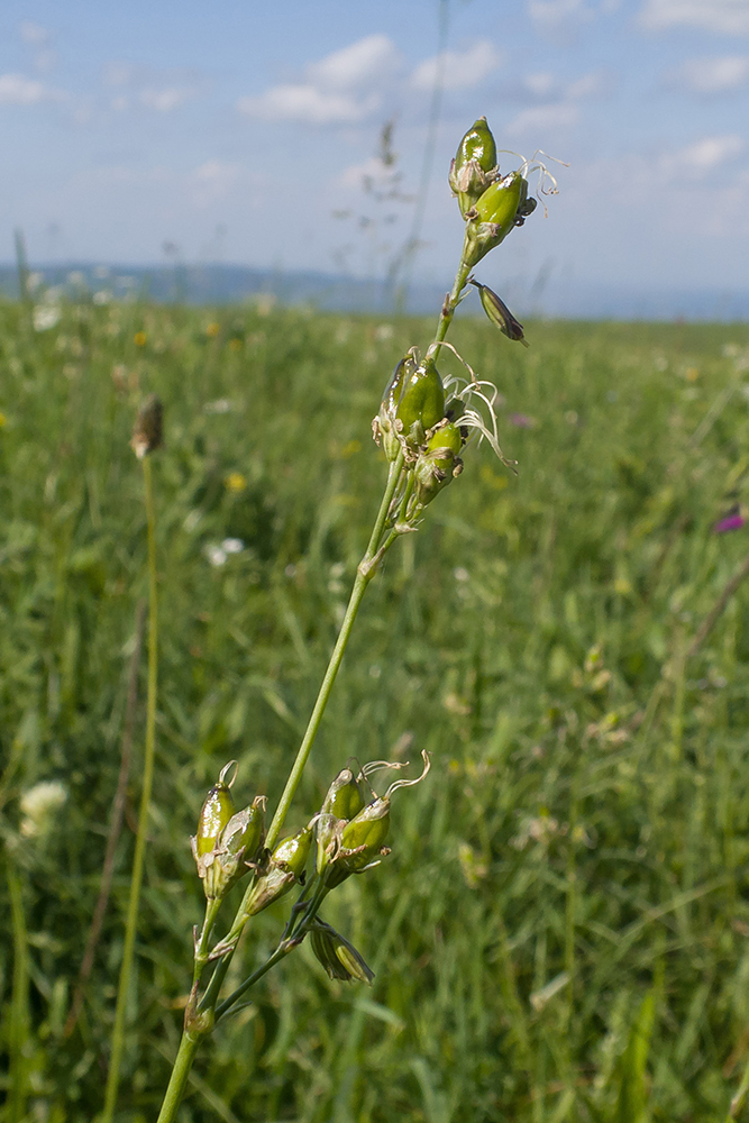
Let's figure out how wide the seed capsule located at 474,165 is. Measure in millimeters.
About 5 millimeters, judging by the image.
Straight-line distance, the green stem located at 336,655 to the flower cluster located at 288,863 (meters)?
They're about 0.025 meters apart.
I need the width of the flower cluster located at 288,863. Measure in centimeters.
My estimate is 2.8 centimeters.
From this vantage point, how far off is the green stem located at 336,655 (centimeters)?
The camera is 12.9 centimeters from the green stem located at 336,655.
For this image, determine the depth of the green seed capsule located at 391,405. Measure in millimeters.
It's 143 millimeters away.
